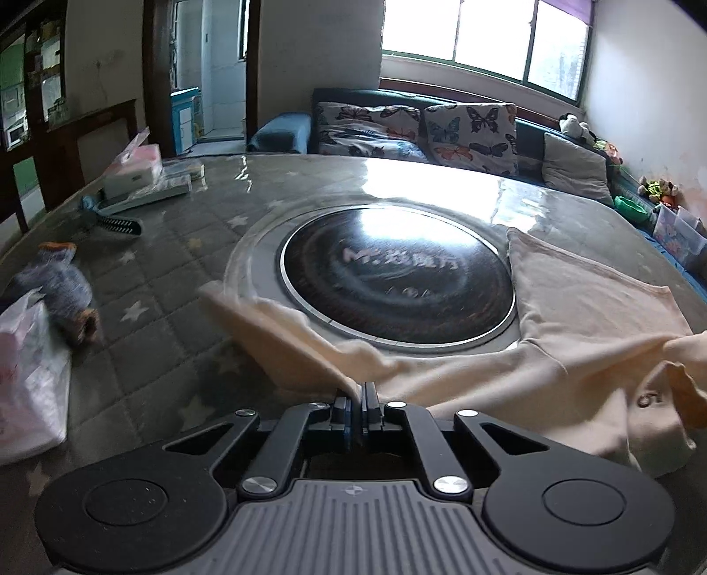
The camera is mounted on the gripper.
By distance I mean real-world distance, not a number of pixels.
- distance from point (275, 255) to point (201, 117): 424cm
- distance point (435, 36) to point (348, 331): 296cm
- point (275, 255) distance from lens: 30cm
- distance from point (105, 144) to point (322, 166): 228cm
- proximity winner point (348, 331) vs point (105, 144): Point (348, 331)
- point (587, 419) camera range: 17cm
